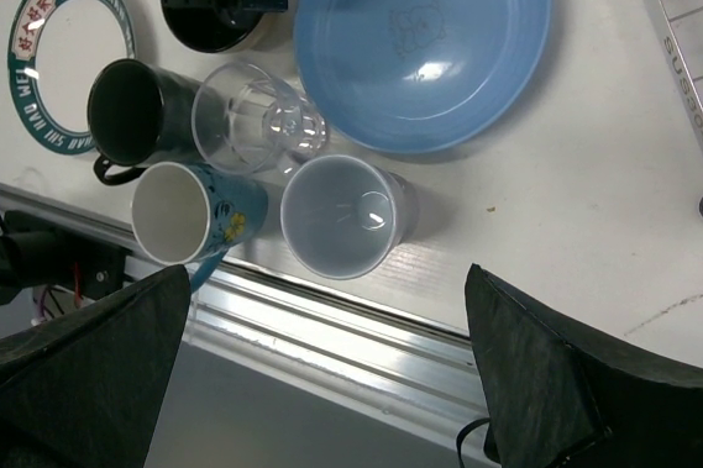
Along the tool's pointing axis, how far past the tip is the large light-blue plate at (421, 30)?
~283mm.

Along the tool's pointing axis, how far past the tip is the dark mug?
~284mm.

Test item: indicate whether the large light-blue plate is located left or right of the gripper.
Right.

Compared with the jaws, is the dark mug on the left or the right?
Left.

